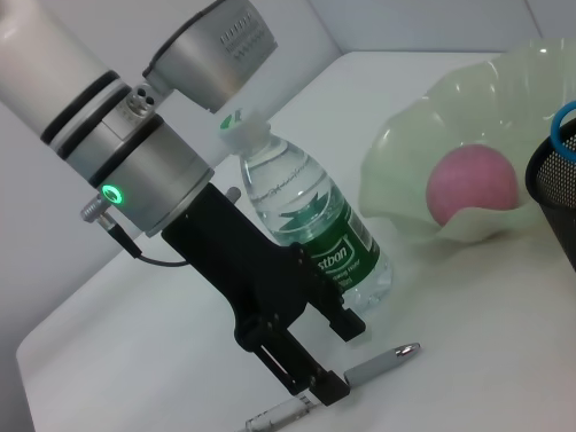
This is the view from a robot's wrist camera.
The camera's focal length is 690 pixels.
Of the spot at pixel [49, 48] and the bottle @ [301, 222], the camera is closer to the spot at pixel [49, 48].
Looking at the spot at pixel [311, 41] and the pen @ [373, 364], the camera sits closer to the pen @ [373, 364].
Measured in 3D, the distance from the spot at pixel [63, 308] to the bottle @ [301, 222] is 19.7 inches.
